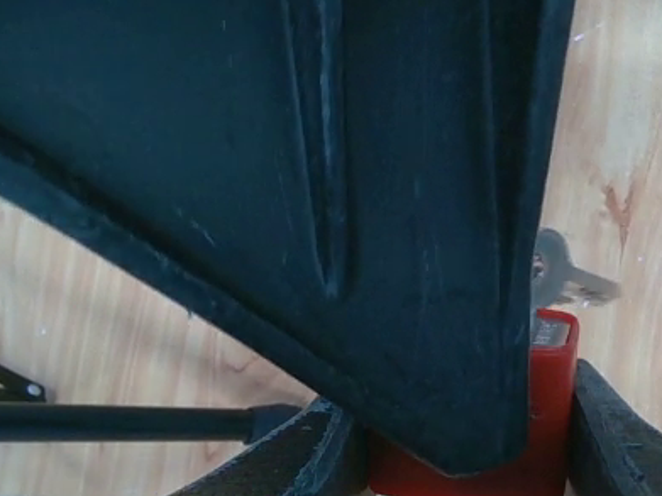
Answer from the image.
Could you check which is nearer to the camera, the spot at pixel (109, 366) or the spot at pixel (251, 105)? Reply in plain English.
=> Depth-wise, of the spot at pixel (109, 366) and the spot at pixel (251, 105), the nearer is the spot at pixel (251, 105).
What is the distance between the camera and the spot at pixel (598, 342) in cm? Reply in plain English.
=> The z-distance from the camera to the spot at pixel (598, 342) is 25.3 centimetres.
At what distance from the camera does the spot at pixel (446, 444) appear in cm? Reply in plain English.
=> Seen from the camera, the spot at pixel (446, 444) lies at a depth of 9.2 centimetres.
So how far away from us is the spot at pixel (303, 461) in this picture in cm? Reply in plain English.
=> The z-distance from the camera to the spot at pixel (303, 461) is 9.1 centimetres.
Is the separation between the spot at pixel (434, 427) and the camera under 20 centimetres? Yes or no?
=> yes
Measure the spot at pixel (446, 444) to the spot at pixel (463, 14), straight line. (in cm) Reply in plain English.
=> The 3D distance between the spot at pixel (446, 444) and the spot at pixel (463, 14) comes to 5.2 centimetres.
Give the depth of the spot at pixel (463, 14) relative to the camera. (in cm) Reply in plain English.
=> The camera sees the spot at pixel (463, 14) at a depth of 7.1 centimetres.
